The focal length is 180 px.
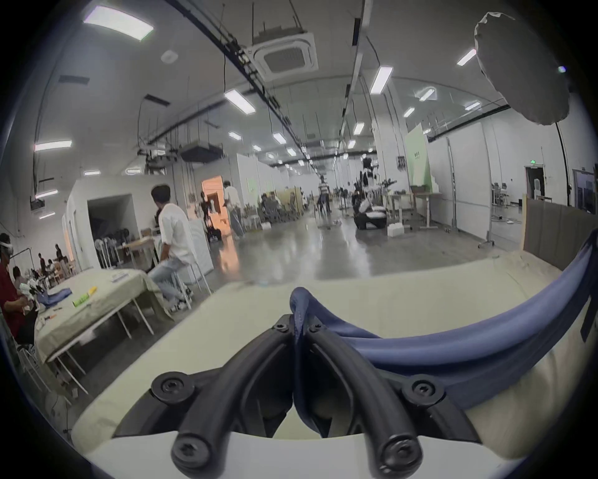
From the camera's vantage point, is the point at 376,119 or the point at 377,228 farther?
the point at 376,119

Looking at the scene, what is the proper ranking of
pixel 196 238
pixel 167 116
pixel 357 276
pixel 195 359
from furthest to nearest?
pixel 167 116, pixel 196 238, pixel 357 276, pixel 195 359

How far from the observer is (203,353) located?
430 millimetres

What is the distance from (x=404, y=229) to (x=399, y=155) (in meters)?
3.246

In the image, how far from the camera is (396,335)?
1.341 ft

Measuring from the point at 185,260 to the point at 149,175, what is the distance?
6.761 meters

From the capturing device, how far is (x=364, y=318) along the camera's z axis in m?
0.517

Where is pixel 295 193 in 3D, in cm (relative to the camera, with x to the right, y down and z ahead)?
(-13.5, -185.1, 684.1)

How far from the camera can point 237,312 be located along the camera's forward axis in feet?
2.169

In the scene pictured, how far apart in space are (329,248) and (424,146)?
280.7cm

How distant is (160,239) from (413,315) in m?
2.735

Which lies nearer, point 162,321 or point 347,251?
point 162,321

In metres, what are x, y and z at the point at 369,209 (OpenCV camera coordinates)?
(1.653, -0.733, 3.909)

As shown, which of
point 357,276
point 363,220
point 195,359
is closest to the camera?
point 195,359

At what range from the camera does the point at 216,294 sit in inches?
32.52

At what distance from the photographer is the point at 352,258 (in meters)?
2.332

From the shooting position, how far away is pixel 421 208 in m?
3.970

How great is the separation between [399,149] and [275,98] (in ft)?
16.616

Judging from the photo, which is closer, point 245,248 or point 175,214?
point 175,214

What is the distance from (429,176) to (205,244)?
4.195 metres

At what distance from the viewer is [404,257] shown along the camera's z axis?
2.015 metres

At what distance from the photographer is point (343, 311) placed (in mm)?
584

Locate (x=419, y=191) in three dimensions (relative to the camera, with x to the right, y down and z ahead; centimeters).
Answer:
(238.6, -97.2, 290.9)
